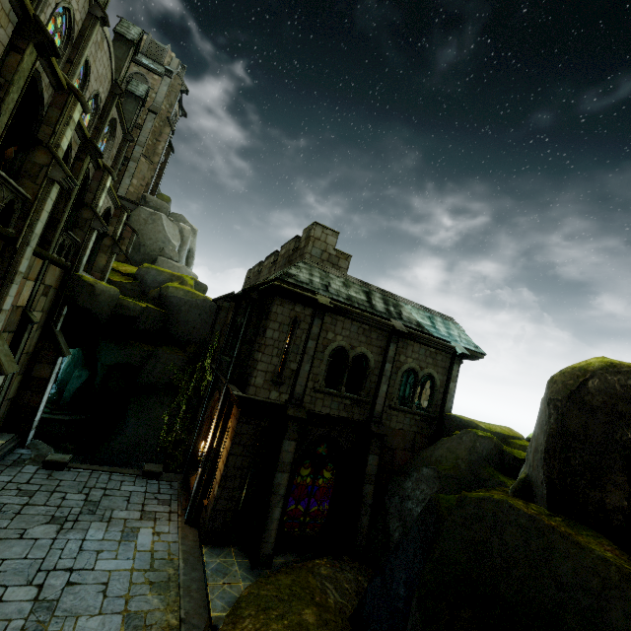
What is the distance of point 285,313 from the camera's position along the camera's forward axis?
12125mm

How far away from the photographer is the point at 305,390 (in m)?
12.2

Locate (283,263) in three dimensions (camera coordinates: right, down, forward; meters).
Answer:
(-1.74, -2.81, 17.11)

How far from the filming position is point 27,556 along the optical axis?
895cm

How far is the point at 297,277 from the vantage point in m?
12.7

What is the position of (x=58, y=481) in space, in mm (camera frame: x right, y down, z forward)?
(-10494, 6788, 12891)

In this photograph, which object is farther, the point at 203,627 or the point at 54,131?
the point at 54,131

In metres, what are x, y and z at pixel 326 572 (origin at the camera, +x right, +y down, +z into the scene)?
(0.38, 8.71, 10.70)

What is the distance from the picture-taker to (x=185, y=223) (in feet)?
131

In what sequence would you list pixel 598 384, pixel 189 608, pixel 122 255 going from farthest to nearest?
pixel 122 255
pixel 189 608
pixel 598 384

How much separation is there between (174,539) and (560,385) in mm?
12994

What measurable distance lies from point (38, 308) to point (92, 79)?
1477 cm

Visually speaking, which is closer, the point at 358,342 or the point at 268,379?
the point at 268,379

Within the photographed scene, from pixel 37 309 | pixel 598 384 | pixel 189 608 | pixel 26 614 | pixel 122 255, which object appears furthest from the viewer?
pixel 122 255

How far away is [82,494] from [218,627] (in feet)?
26.5

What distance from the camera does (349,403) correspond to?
13023 millimetres

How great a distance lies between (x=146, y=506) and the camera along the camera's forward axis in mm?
12844

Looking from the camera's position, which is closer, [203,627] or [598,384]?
[598,384]

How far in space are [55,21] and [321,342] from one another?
19.1 m

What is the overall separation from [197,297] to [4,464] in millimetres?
13369

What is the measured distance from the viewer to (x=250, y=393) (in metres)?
11.5

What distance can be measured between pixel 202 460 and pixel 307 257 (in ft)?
31.2

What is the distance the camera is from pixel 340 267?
48.4 ft
